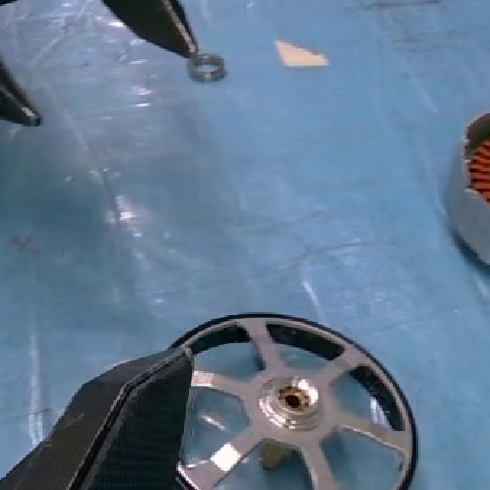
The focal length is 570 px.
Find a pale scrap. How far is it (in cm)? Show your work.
Pixel: (302, 55)
Endpoints: (278, 54), (321, 54)
Apparent span = 321 - 278 = 43 px
Real span ~ 2.6 cm
Distance from the camera = focal length * real span / apparent span = 570 * 2.6 / 43 = 34.5 cm
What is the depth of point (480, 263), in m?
0.252
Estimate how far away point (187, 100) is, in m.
0.296
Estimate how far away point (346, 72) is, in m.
0.329
